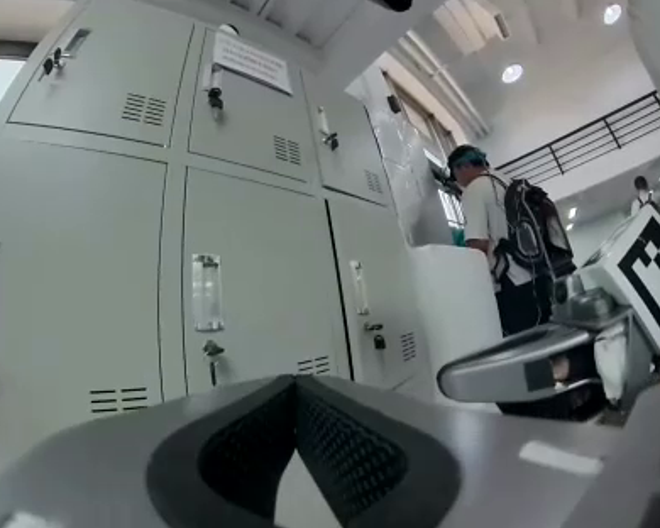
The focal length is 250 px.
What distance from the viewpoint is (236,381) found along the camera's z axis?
32.2 centimetres

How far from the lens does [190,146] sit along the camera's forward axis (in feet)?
1.177

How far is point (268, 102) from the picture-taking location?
51.2 centimetres

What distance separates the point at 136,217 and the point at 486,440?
0.390 metres

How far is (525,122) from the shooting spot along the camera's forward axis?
4.783 metres

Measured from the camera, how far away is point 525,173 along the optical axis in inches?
200.03

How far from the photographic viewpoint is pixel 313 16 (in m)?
1.271

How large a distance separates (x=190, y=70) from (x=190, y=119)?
0.143 meters

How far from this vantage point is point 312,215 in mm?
503

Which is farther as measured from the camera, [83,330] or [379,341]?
[379,341]

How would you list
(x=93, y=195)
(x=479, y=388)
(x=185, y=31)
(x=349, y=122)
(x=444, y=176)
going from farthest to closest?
(x=444, y=176)
(x=349, y=122)
(x=185, y=31)
(x=93, y=195)
(x=479, y=388)

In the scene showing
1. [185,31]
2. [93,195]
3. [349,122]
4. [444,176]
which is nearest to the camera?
[93,195]

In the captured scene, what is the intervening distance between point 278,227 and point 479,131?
7510 mm

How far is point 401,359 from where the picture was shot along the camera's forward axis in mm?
579

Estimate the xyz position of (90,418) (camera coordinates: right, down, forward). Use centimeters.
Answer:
(-26.2, 18.0, 19.0)

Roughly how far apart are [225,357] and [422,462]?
32.5cm

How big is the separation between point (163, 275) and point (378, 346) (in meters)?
0.379

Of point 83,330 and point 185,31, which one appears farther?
point 185,31

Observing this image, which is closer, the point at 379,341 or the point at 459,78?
the point at 379,341

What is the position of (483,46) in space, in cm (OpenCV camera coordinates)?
(311.5, -416.2, 370.9)

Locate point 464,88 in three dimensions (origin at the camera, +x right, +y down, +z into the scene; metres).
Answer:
(3.039, -3.775, 4.660)

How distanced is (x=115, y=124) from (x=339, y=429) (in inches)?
18.29

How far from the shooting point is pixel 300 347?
407mm
